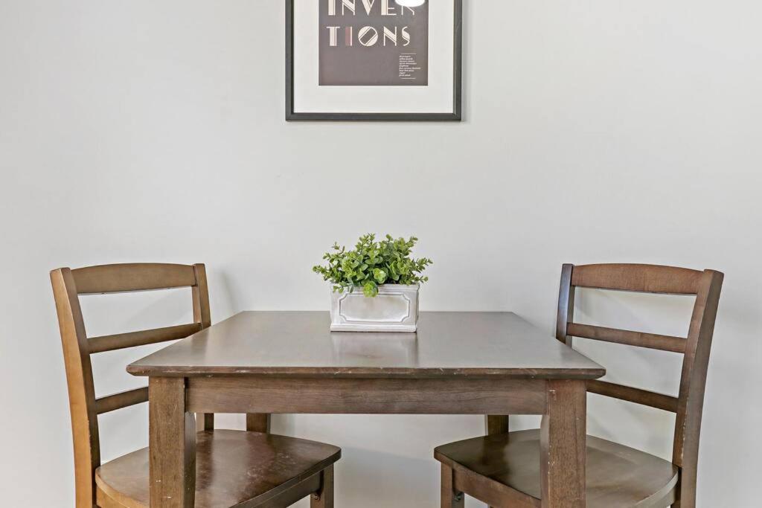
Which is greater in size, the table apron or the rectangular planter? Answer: The table apron.
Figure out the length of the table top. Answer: 80 centimeters.
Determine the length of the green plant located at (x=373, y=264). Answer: 23 centimeters.
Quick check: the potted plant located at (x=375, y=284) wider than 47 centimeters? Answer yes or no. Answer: No.
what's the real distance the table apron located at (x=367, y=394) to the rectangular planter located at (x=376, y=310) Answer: 25 centimeters.
